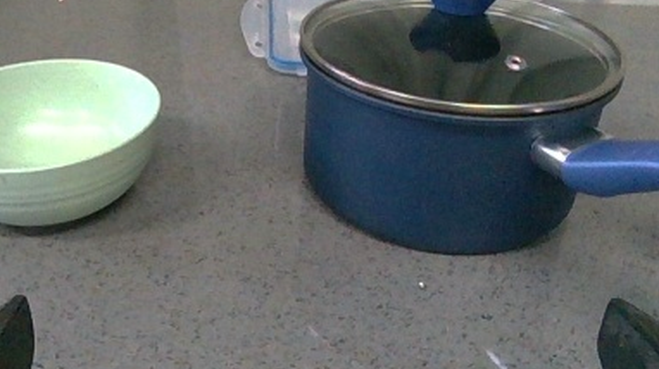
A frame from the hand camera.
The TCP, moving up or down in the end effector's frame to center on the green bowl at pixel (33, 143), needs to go 0.133 meters down.
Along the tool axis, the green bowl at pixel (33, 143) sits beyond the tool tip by 0.297 meters.
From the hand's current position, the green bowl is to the left.
